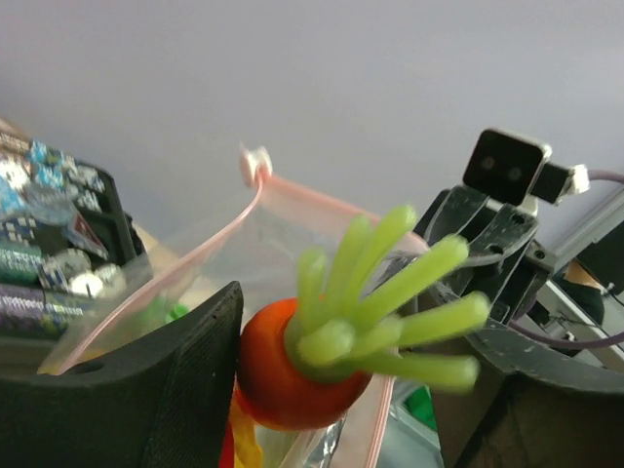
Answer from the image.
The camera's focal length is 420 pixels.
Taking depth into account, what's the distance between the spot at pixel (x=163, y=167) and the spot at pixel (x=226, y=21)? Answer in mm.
approx. 256 mm
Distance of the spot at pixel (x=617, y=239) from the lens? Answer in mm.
approx. 840 mm
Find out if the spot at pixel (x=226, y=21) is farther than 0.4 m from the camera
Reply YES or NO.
YES
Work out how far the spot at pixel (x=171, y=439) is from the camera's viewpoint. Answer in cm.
approx. 8.3 cm
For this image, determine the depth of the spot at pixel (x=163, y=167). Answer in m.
approx. 0.726 m
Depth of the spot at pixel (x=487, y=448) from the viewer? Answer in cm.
approx. 8.1 cm
